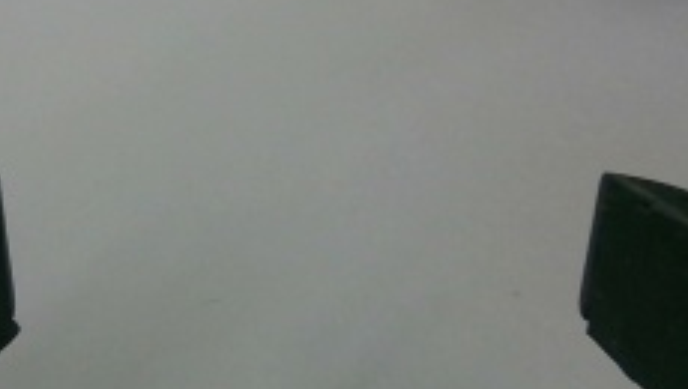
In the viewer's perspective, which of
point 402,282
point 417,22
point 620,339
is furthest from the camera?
point 417,22

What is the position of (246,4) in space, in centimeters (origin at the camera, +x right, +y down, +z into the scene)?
(-5.1, -10.0, 33.3)

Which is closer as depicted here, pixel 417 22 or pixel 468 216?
pixel 468 216

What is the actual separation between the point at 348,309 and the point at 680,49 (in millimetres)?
213

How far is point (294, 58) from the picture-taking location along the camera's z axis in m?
0.30

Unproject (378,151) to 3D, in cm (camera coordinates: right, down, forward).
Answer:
(1.3, -1.7, 26.1)

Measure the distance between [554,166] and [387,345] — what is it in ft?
0.34

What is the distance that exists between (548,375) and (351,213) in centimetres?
8.0

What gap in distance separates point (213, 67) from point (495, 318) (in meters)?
0.17

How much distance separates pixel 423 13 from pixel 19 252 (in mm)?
223

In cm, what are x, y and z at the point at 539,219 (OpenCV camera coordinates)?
(6.7, 0.8, 24.0)

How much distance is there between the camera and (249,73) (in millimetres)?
292

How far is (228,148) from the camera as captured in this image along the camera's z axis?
257 mm

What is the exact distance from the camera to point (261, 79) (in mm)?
289

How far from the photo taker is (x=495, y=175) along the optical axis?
254 mm

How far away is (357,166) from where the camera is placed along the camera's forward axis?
25.4cm

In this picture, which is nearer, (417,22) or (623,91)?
(623,91)

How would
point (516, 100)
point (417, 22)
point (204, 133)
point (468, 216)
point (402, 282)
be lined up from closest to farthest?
point (402, 282)
point (468, 216)
point (204, 133)
point (516, 100)
point (417, 22)

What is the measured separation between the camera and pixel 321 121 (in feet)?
0.89

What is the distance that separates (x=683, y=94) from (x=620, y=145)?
49mm

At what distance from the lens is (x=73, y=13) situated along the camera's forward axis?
322 mm

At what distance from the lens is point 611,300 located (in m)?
0.10

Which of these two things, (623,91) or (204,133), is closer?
(204,133)
